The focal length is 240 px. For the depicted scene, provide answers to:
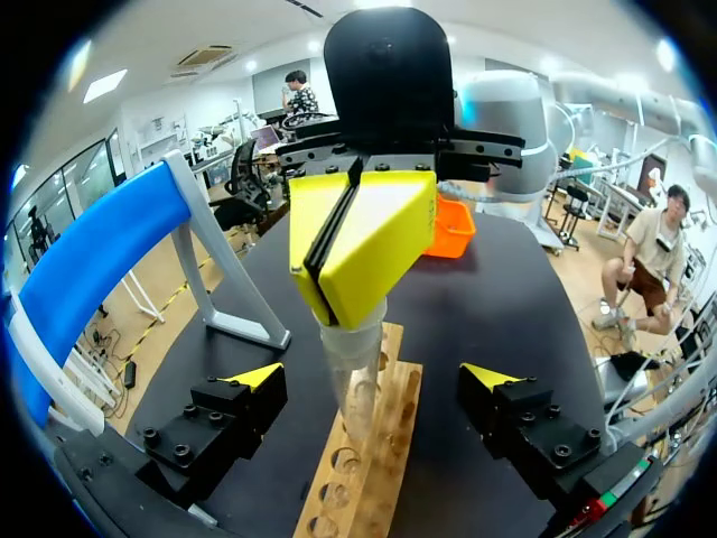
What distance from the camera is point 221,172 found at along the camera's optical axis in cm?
405.6

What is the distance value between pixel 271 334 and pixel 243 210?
4.507 feet

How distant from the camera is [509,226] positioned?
560 mm

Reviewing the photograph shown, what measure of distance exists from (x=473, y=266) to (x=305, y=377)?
356mm

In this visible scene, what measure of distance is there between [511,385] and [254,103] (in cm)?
697.8

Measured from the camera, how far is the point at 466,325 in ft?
1.075

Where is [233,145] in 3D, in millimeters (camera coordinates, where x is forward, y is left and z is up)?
(2022, 1530, 1518)

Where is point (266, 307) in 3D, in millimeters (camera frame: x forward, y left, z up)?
(273, 128, -33)

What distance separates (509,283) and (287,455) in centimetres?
44.4

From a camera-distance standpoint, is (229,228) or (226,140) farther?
(226,140)

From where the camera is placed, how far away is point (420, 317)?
34.3 centimetres

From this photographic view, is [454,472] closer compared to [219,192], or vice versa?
[454,472]

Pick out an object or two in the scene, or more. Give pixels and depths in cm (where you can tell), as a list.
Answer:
- upright test tube [353,365]
- wooden rack [387,437]: 20.2 cm

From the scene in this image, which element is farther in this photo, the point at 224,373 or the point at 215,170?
the point at 215,170

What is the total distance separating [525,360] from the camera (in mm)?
272

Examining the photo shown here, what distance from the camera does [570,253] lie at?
5.999 feet

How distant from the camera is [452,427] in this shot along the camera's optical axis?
21.8cm

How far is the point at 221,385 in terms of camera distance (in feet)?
0.213
